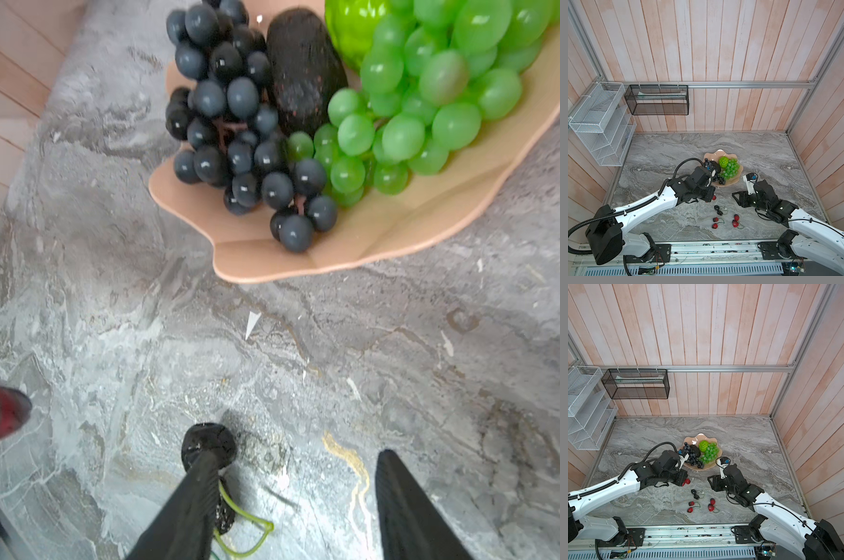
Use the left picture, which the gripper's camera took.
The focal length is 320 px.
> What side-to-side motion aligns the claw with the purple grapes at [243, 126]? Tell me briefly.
Something like 2.8 centimeters left.
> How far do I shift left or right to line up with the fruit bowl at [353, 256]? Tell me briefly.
Estimate: 2.9 centimeters right.
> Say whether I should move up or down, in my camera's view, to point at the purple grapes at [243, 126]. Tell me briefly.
Head up to aim at the purple grapes at [243, 126].
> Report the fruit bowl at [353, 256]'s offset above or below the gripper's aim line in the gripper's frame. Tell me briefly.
A correction of 3.1 centimeters up.
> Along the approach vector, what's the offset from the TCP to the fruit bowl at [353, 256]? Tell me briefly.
About 7.6 centimeters, forward only.
